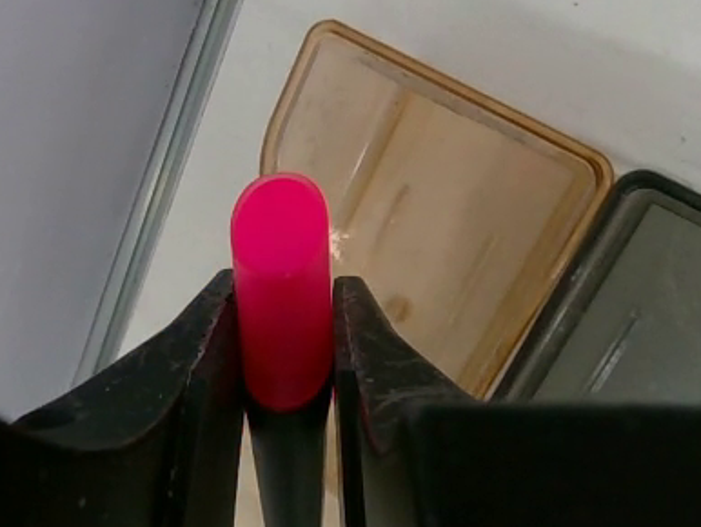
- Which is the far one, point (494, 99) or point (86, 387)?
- point (494, 99)
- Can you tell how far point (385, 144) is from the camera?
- 0.237 m
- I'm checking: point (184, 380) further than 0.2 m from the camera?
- no
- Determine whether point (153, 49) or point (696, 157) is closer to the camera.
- point (696, 157)
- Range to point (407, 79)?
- 0.230 m
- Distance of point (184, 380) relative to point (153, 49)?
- 0.227 m
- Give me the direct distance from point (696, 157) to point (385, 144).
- 0.093 m
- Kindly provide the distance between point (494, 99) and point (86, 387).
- 0.169 m
